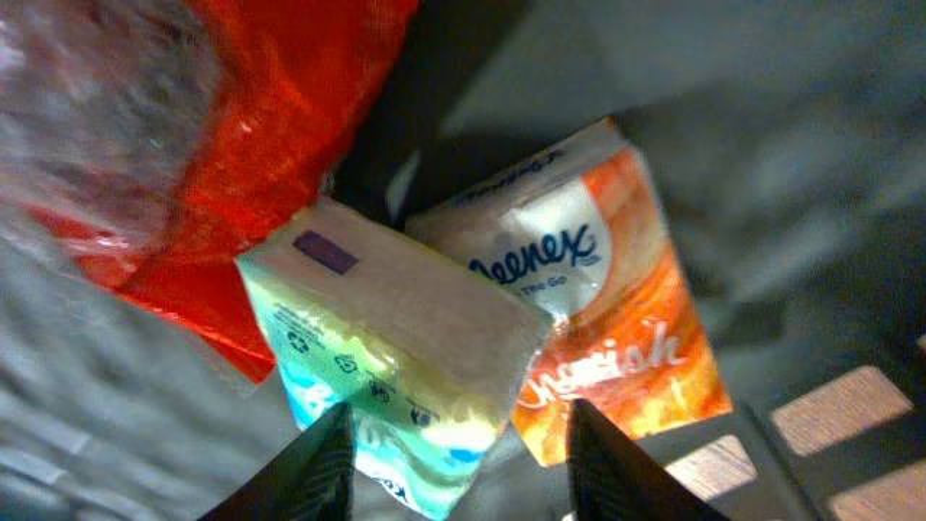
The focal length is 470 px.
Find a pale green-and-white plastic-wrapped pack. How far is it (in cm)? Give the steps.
Location: (402, 339)
Edges: (242, 275), (503, 424)
Size in pixels = sqrt((503 - 242)^2 + (424 - 275)^2) = 301 px
Real size ≈ 5.1 cm
Depth = focal length * real size / size in pixels = 470 * 5.1 / 301 = 8.0 cm
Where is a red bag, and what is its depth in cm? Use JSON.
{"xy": [310, 51], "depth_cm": 6.6}
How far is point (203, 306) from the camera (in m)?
0.095
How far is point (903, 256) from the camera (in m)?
0.111
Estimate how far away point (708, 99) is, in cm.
9.8
